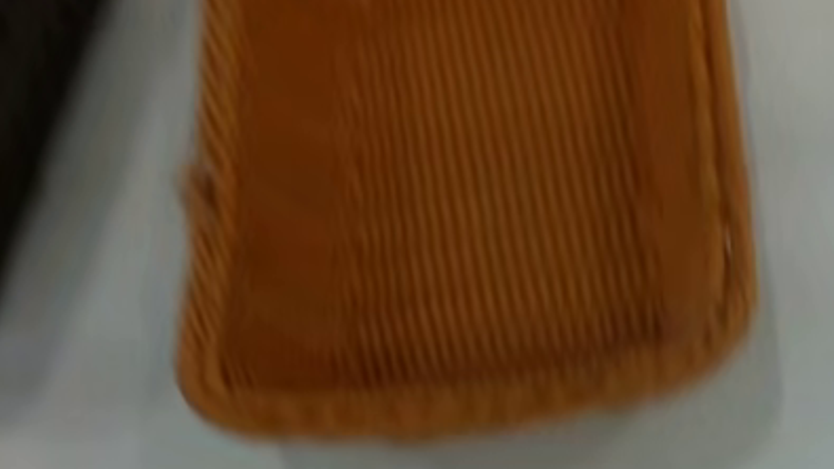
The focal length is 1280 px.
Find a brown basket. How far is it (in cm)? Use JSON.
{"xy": [474, 216], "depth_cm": 50.9}
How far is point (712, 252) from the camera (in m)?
0.401
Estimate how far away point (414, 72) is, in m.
0.536
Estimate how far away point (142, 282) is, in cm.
53.8
